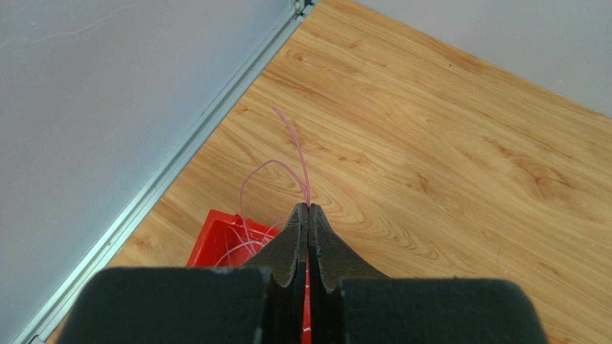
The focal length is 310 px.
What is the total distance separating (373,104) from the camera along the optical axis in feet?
1.516

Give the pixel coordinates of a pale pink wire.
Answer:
(302, 156)

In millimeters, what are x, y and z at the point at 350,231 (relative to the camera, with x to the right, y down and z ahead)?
(52, 72, 397)

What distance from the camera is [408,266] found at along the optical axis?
38.2 centimetres

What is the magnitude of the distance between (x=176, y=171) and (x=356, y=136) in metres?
0.255

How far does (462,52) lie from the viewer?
49.7cm

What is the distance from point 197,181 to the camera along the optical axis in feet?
1.370

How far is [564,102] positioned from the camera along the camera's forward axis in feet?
1.530

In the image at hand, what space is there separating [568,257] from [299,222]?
43.5 centimetres

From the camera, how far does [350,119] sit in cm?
45.2

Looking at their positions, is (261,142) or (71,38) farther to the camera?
(261,142)

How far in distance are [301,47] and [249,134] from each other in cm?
17.3

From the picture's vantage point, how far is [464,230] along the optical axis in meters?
0.398

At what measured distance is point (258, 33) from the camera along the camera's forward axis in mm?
521

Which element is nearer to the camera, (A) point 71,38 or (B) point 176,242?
(A) point 71,38

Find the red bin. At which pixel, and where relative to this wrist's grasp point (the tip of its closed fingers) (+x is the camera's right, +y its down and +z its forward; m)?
(215, 236), offset (-0.100, 0.047, 0.183)

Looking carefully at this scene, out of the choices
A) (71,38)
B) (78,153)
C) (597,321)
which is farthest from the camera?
(597,321)

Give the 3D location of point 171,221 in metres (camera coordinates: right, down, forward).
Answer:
(-0.179, 0.060, 0.399)

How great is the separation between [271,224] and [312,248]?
312 millimetres
